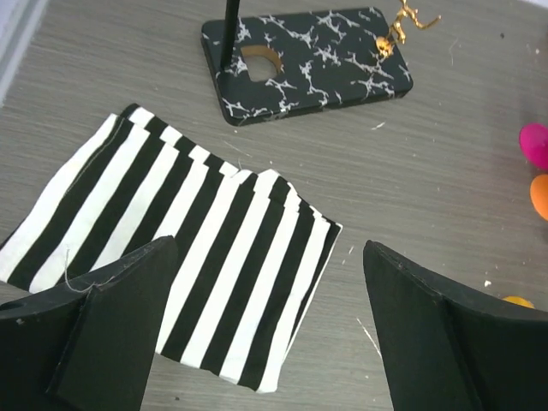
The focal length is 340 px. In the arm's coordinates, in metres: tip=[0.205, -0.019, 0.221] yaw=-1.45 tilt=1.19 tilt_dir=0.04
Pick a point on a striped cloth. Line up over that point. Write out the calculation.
Striped cloth: pixel (139, 184)
Spot straight below the gripper: (230, 282)
Error right in the image ~ -0.098 m
Error up in the image ~ 0.097 m
Image right, in the arm's axes = (cos(yaw), sin(yaw)) = (cos(-1.45), sin(-1.45)) = (0.121, -0.993)
Image up, in the arm's axes = (-sin(yaw), cos(yaw)) = (0.993, 0.121)
Move = error right * image right + error up * image up = -0.098 * (0.121, -0.993) + 0.097 * (0.993, 0.121) = (0.084, 0.109) m
Goal = tip + move = (0.205, -0.019) + (0.084, 0.109) = (0.289, 0.090) m
Length of the move = sqrt(0.084**2 + 0.109**2) = 0.138 m
Lined up before the move (within 0.02 m)? 0.138 >= 0.02, so no
